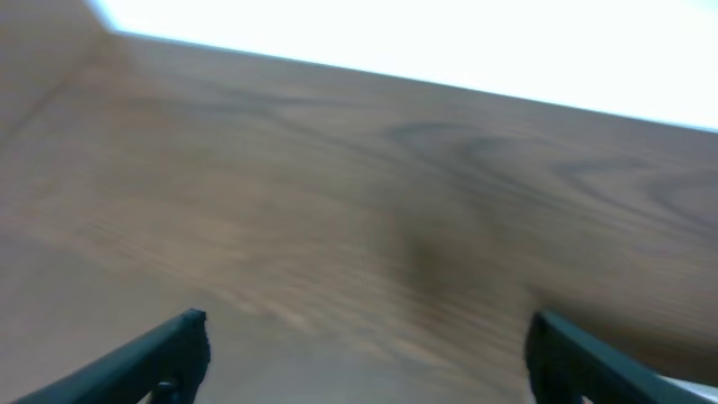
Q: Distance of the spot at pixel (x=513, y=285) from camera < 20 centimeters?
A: no
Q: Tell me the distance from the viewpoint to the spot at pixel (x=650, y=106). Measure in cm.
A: roughly 41.8 centimeters
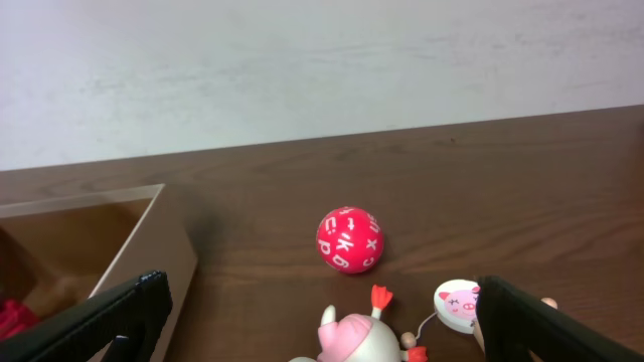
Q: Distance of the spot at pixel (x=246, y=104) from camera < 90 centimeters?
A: yes
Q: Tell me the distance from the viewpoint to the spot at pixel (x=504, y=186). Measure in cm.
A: roughly 41.1 centimeters
